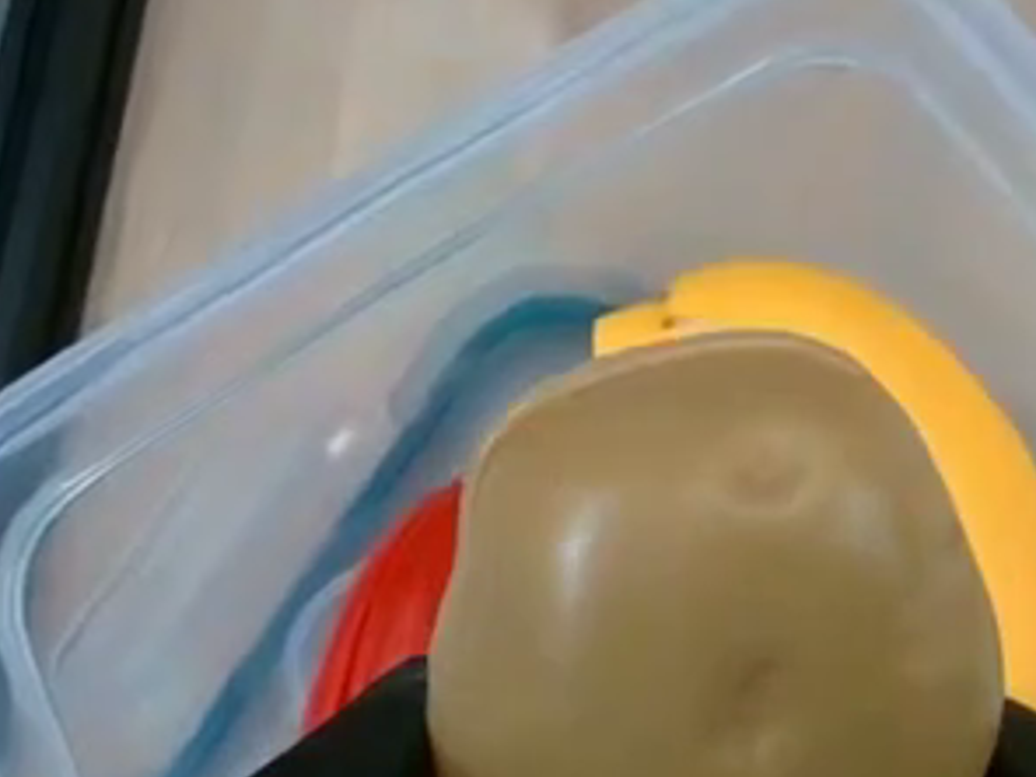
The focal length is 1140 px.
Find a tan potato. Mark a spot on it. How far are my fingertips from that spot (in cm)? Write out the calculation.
Where the fingertips would meet: pixel (679, 710), depth ≈ 11.0 cm
Tan potato: pixel (715, 645), depth ≈ 7.5 cm
Ahead = object depth - fingertip depth = 7.5 - 11.0 = -3.5 cm
Right of the fingertips ≈ -0.1 cm
Down from the fingertips ≈ -1.0 cm
Straight-line distance = sqrt(ahead^2 + right^2 + down^2) = sqrt((-3.5)^2 + (-0.1)^2 + (-1.0)^2) = 3.6 cm
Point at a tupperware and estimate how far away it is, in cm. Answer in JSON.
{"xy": [817, 113], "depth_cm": 23.2}
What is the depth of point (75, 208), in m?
0.244
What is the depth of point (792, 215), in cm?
22.7
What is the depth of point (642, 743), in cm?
7.6
